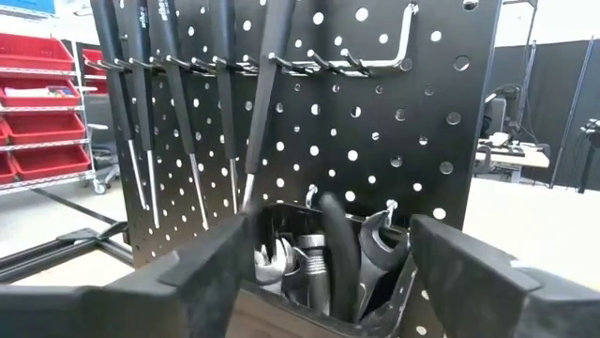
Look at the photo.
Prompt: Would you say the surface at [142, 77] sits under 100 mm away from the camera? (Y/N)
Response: N.

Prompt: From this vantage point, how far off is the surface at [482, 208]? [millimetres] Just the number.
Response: 895

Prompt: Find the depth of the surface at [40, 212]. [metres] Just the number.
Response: 2.629

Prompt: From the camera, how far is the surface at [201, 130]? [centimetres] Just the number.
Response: 23.3

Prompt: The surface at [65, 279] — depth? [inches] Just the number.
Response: 20.3

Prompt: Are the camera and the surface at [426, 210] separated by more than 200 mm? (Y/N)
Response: N.

